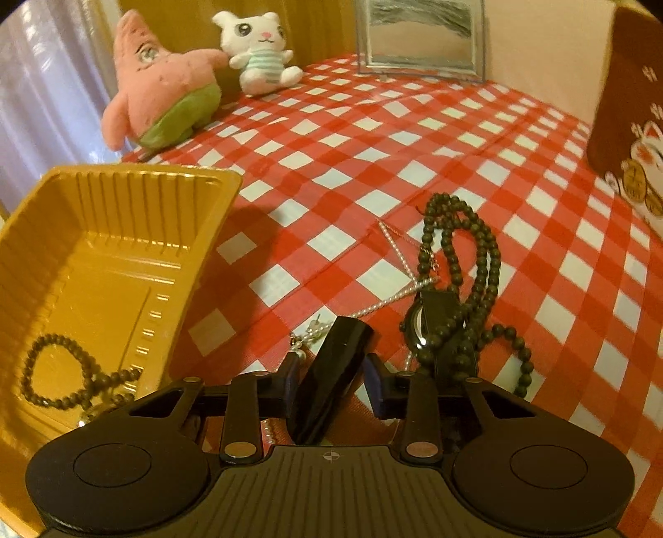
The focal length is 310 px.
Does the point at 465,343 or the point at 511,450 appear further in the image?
the point at 465,343

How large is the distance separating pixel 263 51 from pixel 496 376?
535 millimetres

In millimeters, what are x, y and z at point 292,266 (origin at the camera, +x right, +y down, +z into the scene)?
(-28, -14, 222)

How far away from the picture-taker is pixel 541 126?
1.032ft

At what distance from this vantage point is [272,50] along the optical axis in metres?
0.398

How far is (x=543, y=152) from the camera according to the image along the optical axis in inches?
10.80

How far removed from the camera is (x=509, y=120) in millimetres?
325

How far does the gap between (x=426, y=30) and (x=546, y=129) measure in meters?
0.254

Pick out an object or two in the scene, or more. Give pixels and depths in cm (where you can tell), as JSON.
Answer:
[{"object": "black watch strap", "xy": [332, 373], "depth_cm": 14.5}, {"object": "dark bead bracelet", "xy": [58, 373]}, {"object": "thin pearl chain", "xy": [398, 253]}]

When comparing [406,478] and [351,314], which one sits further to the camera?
[351,314]

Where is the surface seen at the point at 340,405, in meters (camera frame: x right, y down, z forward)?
(0.004, 0.062, 0.153)

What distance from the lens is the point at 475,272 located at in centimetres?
19.4

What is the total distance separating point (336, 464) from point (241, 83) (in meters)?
0.531

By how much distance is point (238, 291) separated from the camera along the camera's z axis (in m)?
0.214

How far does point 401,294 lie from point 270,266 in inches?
3.79

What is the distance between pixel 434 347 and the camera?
0.459 feet

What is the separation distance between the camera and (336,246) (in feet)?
0.749
